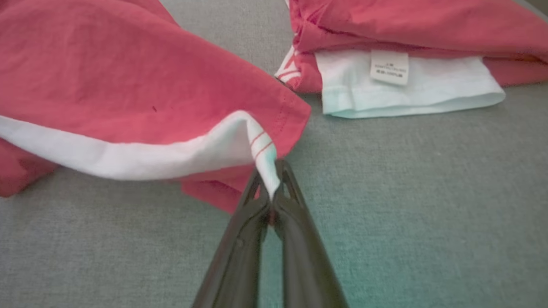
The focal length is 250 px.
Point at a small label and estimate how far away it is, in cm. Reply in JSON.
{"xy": [389, 62], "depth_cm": 17.3}
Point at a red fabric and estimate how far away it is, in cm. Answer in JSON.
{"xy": [385, 10], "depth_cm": 18.0}
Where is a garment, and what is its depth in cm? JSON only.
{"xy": [94, 91], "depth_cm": 14.5}
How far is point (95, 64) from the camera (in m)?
0.146
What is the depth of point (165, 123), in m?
0.143
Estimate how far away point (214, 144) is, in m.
0.105
